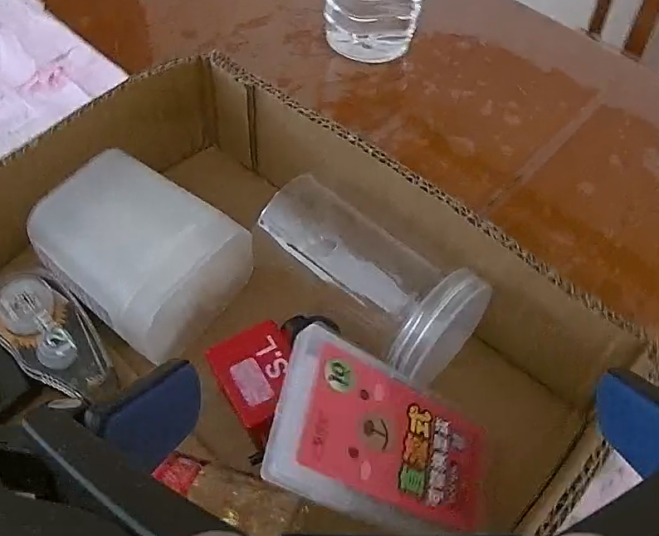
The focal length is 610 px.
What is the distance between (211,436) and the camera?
23.5 centimetres

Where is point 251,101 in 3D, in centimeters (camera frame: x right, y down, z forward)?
(-3.8, -7.8, 28.4)

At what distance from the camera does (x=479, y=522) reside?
214mm

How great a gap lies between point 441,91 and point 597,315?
229mm

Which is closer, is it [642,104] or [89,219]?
[89,219]

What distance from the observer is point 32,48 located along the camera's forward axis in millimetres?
403

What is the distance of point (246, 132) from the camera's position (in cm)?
29.7

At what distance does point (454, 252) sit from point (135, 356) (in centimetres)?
13.8

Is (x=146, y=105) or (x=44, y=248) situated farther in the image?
(x=146, y=105)

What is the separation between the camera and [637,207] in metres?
0.336

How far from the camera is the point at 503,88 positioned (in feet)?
1.303

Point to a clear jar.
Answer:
[373, 275]

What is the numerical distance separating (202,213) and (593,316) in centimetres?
15.6

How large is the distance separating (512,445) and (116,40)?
1.249 ft

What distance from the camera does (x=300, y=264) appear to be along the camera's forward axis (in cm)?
24.6

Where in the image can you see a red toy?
(248, 375)

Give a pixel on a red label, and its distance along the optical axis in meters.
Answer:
[381,441], 0.199 meters

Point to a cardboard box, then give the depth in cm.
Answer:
(157, 96), 28.4 cm

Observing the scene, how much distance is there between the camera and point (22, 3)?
0.446 m

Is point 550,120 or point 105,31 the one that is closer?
point 550,120

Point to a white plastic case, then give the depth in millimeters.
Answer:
(136, 254), 234 millimeters

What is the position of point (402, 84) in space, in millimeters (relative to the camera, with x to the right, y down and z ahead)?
(47, -121, 394)
